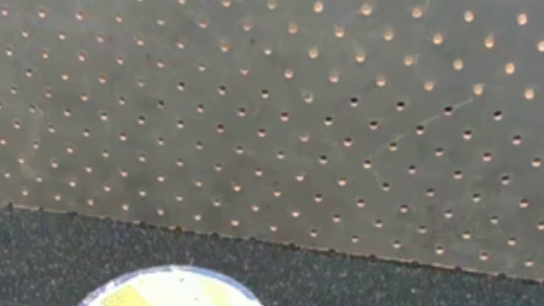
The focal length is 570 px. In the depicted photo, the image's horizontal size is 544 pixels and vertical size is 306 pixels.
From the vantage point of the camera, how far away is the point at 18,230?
14.61 inches

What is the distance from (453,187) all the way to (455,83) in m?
0.063

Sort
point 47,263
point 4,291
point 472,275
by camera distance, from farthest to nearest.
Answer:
1. point 472,275
2. point 47,263
3. point 4,291

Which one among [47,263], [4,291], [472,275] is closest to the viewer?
[4,291]

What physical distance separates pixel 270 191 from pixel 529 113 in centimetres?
15.1

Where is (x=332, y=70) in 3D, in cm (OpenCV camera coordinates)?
(3.3, -4.7, 33.2)

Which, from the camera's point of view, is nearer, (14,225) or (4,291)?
(4,291)

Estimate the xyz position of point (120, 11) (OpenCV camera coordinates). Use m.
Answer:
(-0.091, -0.085, 0.333)

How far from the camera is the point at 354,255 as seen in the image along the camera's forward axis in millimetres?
377

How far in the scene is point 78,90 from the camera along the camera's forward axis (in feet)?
1.168

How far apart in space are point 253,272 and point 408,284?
9.4 cm

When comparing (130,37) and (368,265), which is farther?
(368,265)

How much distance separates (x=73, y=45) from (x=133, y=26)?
1.70 inches

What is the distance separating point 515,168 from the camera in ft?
1.119

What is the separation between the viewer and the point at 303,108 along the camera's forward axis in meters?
0.343

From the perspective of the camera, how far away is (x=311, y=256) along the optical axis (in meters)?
0.371

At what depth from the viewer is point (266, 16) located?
1.063ft

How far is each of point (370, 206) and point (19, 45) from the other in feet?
0.804

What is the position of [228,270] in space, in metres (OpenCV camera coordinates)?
(-0.028, 0.074, 0.354)

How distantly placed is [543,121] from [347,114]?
10.2 centimetres

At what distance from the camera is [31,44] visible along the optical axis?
0.347 metres

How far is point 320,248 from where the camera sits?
37.8 cm

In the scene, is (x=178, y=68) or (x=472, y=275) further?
(x=472, y=275)
